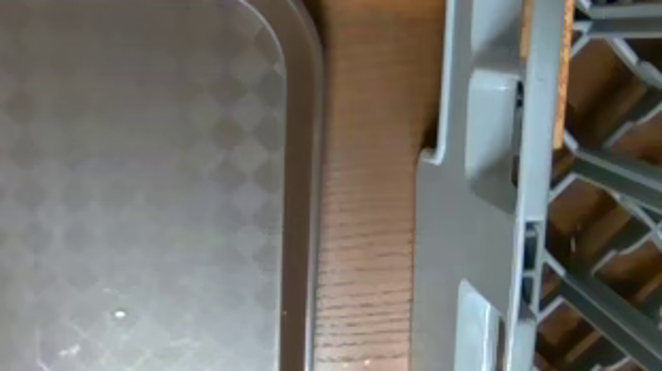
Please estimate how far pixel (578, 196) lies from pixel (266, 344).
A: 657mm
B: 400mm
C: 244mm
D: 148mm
D: 148mm
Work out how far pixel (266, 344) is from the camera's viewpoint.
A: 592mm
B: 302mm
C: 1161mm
B: 302mm
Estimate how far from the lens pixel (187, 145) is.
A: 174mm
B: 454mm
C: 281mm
C: 281mm
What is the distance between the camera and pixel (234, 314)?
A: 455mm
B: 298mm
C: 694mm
B: 298mm
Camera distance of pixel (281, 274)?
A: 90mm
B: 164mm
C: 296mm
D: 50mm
C: 296mm
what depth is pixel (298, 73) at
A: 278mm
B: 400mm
A: 278mm
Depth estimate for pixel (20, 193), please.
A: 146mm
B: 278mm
B: 278mm
